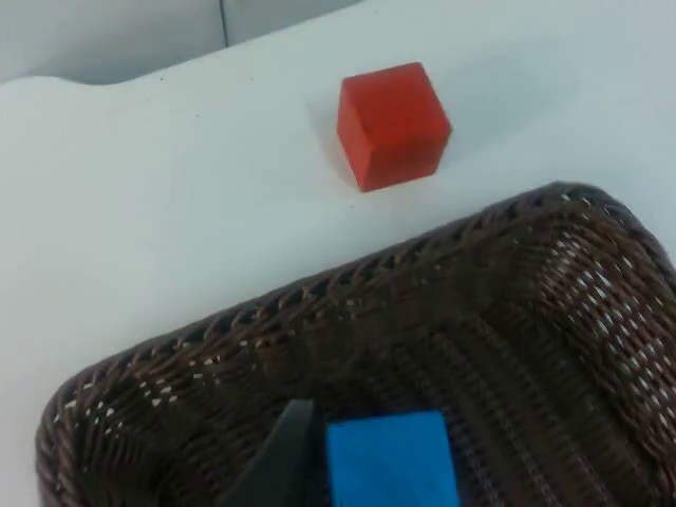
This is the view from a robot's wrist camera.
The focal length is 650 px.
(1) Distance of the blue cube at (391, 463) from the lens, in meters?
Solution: roughly 0.265 m
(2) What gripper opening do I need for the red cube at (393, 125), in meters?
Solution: roughly 0.068 m
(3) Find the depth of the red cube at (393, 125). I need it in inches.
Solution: roughly 14.0 in
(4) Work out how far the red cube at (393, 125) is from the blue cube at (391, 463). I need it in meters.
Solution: roughly 0.182 m
